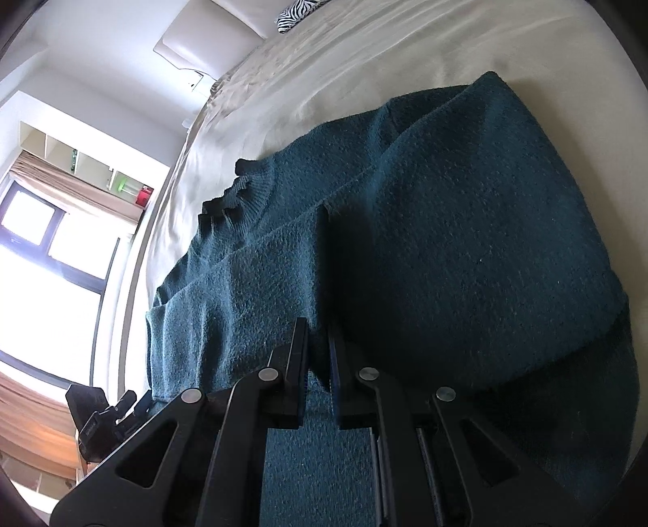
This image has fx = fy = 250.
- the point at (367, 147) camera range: 18.3 cm.
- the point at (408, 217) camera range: 13.3 cm.
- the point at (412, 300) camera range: 12.5 cm.
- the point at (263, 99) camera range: 46.3 cm.
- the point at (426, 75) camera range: 18.0 cm.
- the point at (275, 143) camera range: 31.9 cm.
